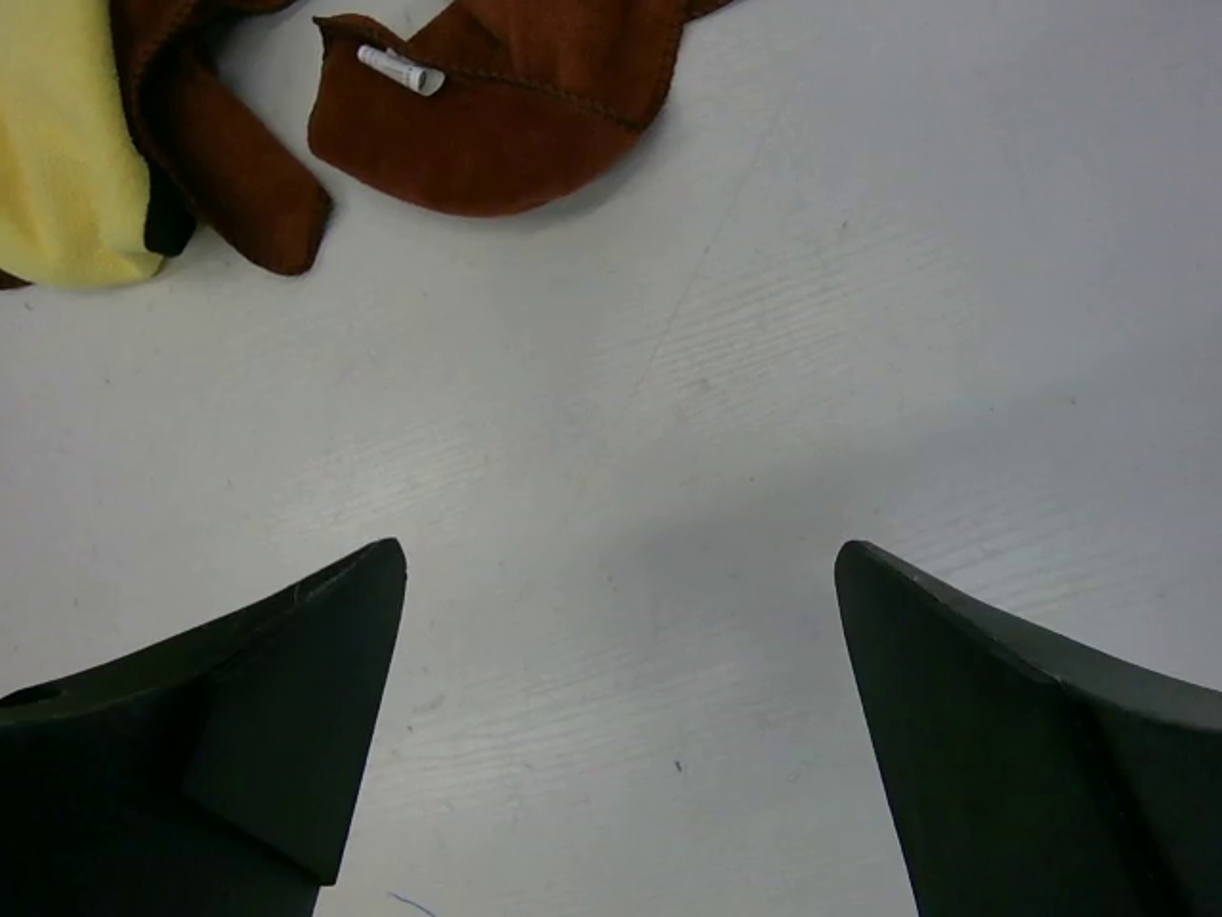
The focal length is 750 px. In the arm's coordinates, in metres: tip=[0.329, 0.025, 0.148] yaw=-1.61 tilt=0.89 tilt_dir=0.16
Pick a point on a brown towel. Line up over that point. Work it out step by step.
Brown towel: at (558, 85)
Where the gripper would land: (706, 515)
Gap right in the picture ≈ -0.047 m
Gap up in the picture ≈ 0.148 m
Picture right, in the arm's axes = (cos(yaw), sin(yaw)) = (cos(-1.61), sin(-1.61)) = (-0.039, -0.999)
Picture up, in the arm's axes = (-sin(yaw), cos(yaw)) = (0.999, -0.039)
Move = gap right · picture right + gap up · picture up = -0.047 · (-0.039, -0.999) + 0.148 · (0.999, -0.039) = (0.150, 0.041) m
Goal = tip + move = (0.329, 0.025) + (0.150, 0.041) = (0.479, 0.066) m
Distance to move = √(0.150² + 0.041²) = 0.156 m
Lined up to begin with (within 0.02 m)? 0.156 ≥ 0.02, so no
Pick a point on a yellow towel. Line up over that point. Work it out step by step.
Yellow towel: at (73, 176)
Where the gripper would land: (706, 515)
Gap right in the picture ≈ -0.244 m
Gap up in the picture ≈ 0.132 m
Picture right, in the arm's axes = (cos(yaw), sin(yaw)) = (cos(-1.61), sin(-1.61)) = (-0.039, -0.999)
Picture up, in the arm's axes = (-sin(yaw), cos(yaw)) = (0.999, -0.039)
Move = gap right · picture right + gap up · picture up = -0.244 · (-0.039, -0.999) + 0.132 · (0.999, -0.039) = (0.141, 0.239) m
Goal = tip + move = (0.329, 0.025) + (0.141, 0.239) = (0.470, 0.264) m
Distance to move = √(0.141² + 0.239²) = 0.277 m
Lined up to begin with (within 0.02 m)? 0.277 ≥ 0.02, so no
